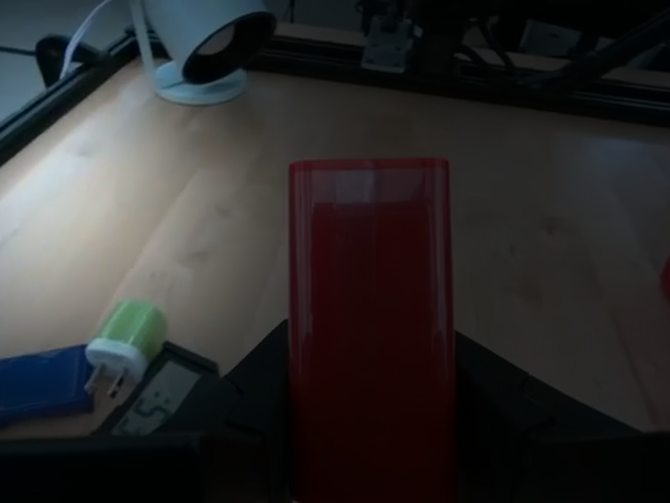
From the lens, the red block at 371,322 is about 72 mm away.
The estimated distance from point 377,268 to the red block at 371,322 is 8 mm.
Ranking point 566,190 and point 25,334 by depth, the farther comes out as point 566,190.
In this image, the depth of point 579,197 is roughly 412 mm.
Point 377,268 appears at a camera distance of 72 mm.
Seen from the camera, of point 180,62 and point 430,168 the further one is point 180,62.
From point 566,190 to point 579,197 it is 13 mm.
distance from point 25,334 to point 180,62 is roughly 280 mm
